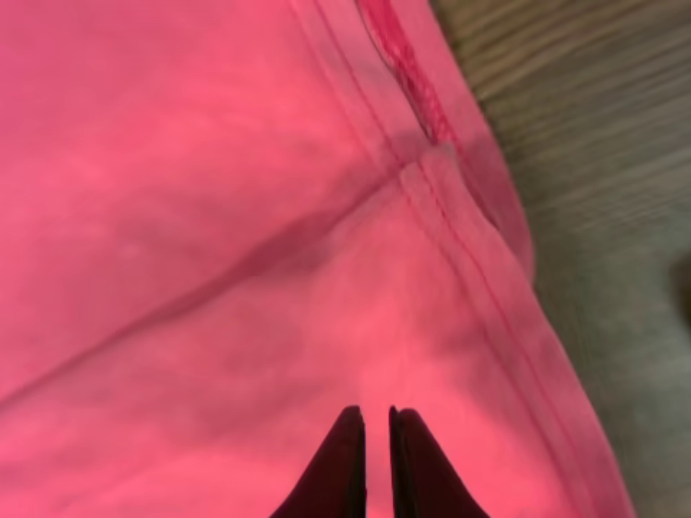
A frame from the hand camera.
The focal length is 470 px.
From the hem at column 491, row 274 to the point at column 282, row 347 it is 6.4 cm.
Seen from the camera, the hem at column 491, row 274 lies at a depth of 12.0 cm.
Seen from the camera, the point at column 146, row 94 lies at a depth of 13.5 cm.
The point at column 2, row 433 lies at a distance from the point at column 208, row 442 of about 7.5 cm.
